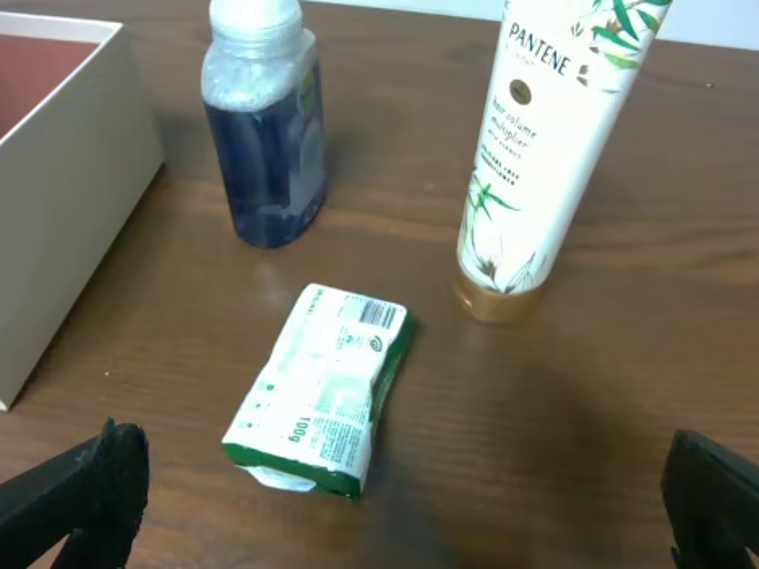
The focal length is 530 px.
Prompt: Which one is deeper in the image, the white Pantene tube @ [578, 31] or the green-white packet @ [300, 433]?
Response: The green-white packet is the more distant one.

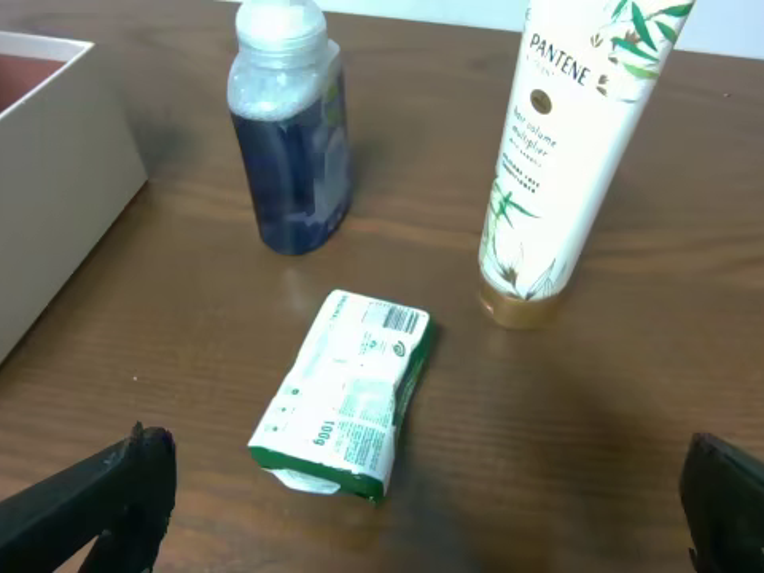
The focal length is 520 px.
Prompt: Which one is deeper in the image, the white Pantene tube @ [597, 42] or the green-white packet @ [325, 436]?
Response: The green-white packet is the more distant one.

